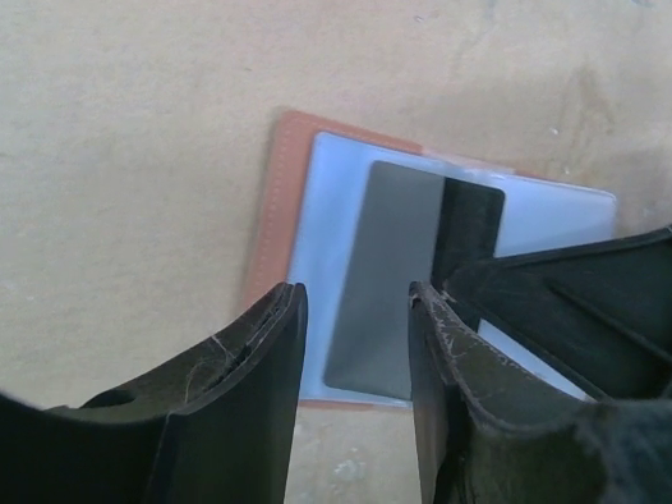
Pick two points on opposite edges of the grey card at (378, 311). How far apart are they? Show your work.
Real span ≈ 8.8 cm
Edges: (365, 391), (404, 168)
Span in pixels = √((404 - 365)² + (391 - 168)²) = 226 px
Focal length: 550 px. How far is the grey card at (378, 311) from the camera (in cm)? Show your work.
Distance = focal length · real span / span in pixels = 550 · 8.8 / 226 = 21.4 cm
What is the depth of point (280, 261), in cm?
19.7
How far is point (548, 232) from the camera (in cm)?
24.5
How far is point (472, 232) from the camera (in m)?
0.227
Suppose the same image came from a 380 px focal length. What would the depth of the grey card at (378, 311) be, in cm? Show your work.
Distance = focal length · real span / span in pixels = 380 · 8.8 / 226 = 14.8 cm
